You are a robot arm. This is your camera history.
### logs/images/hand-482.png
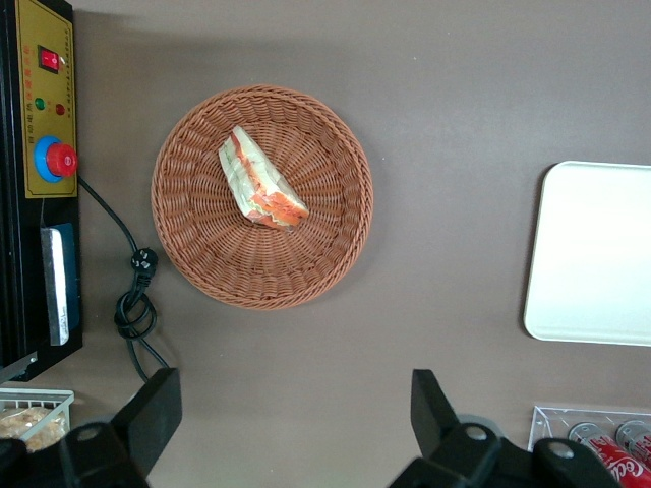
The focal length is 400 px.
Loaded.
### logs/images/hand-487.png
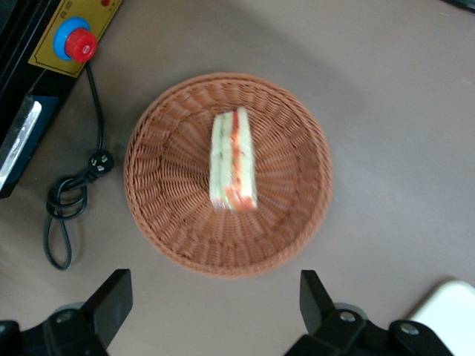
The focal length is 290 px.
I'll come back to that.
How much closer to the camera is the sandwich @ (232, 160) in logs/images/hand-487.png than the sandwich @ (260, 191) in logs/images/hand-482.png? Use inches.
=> 3.5
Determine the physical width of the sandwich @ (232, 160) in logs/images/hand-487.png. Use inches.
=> 2.2
